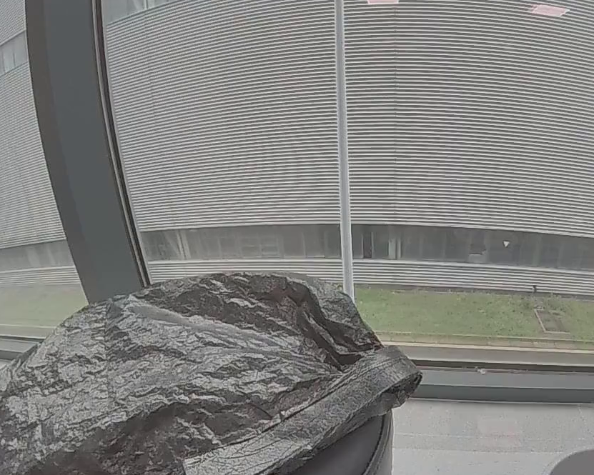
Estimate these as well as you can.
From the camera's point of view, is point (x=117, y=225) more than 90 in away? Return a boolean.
False
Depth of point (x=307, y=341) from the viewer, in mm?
251 mm or so.
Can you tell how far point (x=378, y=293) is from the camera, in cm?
The camera is 84.6 cm from point (x=378, y=293).
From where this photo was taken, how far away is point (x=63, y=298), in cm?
Depth: 113.7 cm.
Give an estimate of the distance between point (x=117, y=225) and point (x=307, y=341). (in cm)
Approximately 81.2 cm.
